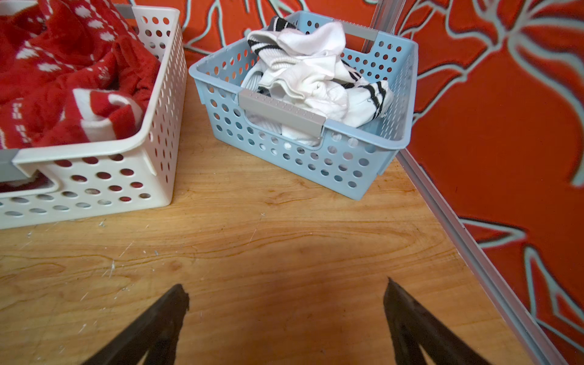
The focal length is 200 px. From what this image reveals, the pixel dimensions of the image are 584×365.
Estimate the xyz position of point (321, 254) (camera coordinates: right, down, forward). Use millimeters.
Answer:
(33, 64, 185)

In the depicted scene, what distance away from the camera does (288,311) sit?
154mm

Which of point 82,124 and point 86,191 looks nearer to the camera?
point 82,124

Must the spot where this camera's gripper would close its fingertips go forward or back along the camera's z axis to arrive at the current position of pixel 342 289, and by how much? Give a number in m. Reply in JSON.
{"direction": "forward", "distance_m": 0.073}

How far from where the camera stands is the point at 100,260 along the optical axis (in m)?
0.163

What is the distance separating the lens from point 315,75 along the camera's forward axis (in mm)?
216

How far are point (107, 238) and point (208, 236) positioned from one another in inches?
3.25

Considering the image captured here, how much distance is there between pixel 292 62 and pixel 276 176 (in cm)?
12.0

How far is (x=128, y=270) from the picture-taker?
0.160 m

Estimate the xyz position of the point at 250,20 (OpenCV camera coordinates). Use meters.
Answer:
(-0.065, -0.272, 0.379)

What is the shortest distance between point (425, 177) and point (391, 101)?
13.4cm

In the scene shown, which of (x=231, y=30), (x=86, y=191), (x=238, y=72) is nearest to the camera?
(x=86, y=191)

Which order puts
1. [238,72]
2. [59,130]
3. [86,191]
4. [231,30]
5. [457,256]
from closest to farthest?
[59,130]
[86,191]
[457,256]
[238,72]
[231,30]

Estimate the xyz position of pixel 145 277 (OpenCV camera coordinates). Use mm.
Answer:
(-108, 72, 158)

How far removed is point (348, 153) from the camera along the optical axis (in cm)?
18.5

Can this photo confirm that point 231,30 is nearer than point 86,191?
No

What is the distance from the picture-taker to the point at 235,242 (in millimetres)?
182

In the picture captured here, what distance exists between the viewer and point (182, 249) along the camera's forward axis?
17.3 cm

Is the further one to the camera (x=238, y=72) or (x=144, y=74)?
(x=238, y=72)

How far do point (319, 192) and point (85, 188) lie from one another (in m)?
0.204

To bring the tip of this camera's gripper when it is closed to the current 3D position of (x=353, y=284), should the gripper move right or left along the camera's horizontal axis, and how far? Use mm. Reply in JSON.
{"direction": "right", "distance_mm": 57}

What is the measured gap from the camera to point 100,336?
13.4 centimetres

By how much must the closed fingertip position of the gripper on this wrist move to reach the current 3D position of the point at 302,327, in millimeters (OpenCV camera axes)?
(12, 51, 54)

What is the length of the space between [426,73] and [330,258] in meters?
0.320

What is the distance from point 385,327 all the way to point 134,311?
18.4 cm

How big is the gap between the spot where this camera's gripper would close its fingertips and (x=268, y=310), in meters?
0.073

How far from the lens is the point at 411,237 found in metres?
0.207
